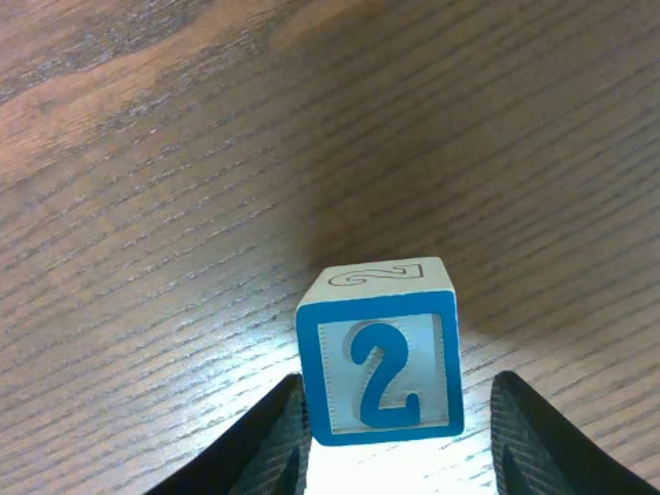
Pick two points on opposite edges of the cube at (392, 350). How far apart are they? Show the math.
Real size ≈ 2.9 cm
Edge pixels: (302, 359), (458, 344)
Apparent size = sqrt((458 - 302)^2 + (359 - 344)^2) = 157 px
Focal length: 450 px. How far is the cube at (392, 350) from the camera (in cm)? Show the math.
Depth = focal length * real size / apparent size = 450 * 2.9 / 157 = 8.3 cm
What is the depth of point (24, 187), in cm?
10.7
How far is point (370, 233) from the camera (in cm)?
10.8
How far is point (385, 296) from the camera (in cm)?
7.9
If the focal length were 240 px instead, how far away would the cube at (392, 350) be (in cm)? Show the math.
Depth = focal length * real size / apparent size = 240 * 2.9 / 157 = 4.4 cm
